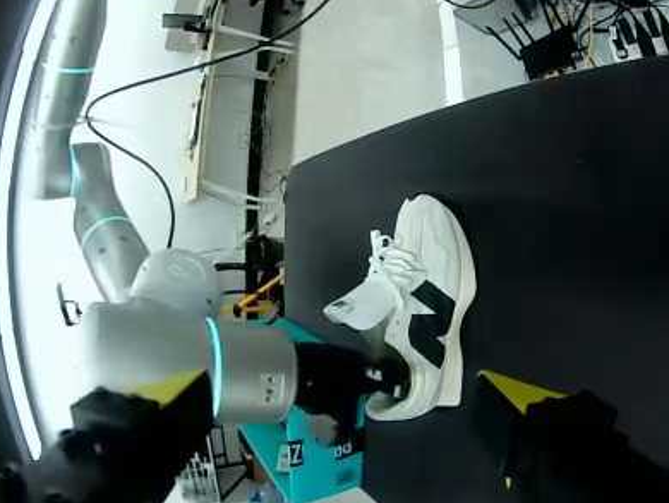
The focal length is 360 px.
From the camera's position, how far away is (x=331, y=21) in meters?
2.276

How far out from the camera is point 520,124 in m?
0.358

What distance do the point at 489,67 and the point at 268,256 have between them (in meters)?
1.992

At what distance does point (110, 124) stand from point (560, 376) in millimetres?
3609

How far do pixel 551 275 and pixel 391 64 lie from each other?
1.745 m

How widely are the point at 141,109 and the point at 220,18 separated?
3.688ft

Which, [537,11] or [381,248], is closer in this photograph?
[381,248]

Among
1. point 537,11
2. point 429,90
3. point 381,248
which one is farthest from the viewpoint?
point 429,90

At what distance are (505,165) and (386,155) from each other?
0.766 feet

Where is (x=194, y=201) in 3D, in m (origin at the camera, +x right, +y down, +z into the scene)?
(-1.319, -0.469, 3.215)

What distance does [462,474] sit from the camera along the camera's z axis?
420 mm

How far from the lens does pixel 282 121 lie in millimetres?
3041

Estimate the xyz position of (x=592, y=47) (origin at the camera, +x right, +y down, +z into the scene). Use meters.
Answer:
(0.732, -0.581, 0.706)

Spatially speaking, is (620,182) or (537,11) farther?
(537,11)

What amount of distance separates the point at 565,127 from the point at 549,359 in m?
0.248

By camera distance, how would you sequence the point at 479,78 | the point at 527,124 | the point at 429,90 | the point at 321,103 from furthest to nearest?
1. the point at 321,103
2. the point at 429,90
3. the point at 479,78
4. the point at 527,124

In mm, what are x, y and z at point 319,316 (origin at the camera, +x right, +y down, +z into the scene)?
(-32, 142, 781)

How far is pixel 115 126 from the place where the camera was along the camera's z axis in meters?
2.768

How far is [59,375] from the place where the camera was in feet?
8.515

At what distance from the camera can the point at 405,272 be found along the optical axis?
0.415 meters

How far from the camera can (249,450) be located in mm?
3166

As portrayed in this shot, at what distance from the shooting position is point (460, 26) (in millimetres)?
1274

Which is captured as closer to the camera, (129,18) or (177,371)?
(177,371)
